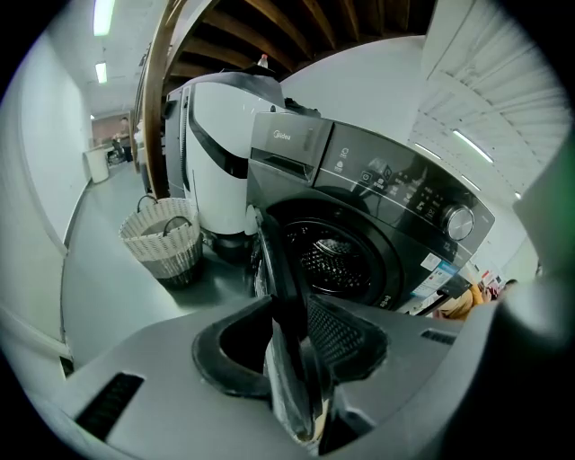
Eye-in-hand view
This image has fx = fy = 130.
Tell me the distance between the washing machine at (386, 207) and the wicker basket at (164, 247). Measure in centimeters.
76.2

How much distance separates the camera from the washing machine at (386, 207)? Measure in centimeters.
21.0

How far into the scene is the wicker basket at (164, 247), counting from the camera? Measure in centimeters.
46.4

